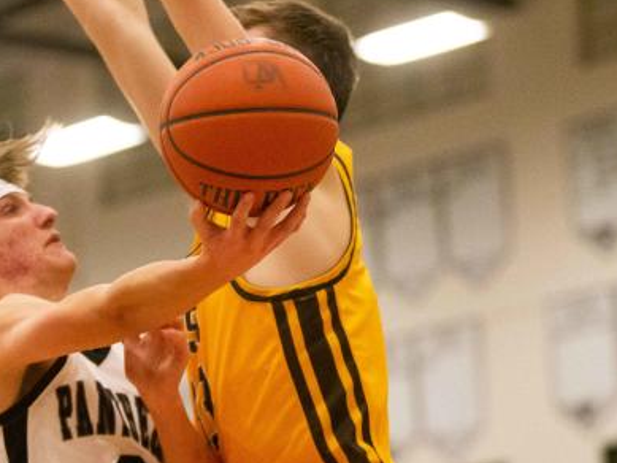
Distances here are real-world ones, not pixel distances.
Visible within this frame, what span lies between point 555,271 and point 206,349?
15987 millimetres

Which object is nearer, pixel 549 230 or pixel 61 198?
pixel 549 230

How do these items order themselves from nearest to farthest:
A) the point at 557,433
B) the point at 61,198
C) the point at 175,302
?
the point at 175,302 → the point at 557,433 → the point at 61,198

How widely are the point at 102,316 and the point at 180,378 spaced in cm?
48

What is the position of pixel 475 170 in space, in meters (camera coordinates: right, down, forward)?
(1.58, -0.58, 21.33)

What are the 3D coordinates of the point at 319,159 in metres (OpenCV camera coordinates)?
(0.02, -0.14, 4.20)

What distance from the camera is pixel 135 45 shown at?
4.75 m

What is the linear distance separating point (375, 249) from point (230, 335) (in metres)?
17.6

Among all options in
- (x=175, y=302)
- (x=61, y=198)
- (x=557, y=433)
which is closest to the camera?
(x=175, y=302)

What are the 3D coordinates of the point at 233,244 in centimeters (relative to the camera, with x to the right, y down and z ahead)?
(-14, 2, 411)

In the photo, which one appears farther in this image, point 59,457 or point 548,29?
point 548,29

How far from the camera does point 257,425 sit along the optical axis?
468cm

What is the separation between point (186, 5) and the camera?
4.64 m

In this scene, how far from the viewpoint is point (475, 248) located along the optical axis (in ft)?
69.9

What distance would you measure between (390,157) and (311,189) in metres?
18.0

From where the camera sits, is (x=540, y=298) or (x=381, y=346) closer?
(x=381, y=346)

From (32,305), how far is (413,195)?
17.4 meters

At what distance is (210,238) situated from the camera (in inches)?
162

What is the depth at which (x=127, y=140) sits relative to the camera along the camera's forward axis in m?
21.1

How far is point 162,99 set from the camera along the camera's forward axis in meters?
4.46

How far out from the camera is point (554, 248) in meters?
20.6

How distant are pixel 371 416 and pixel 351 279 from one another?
30cm

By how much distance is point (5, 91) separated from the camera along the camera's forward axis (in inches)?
1012
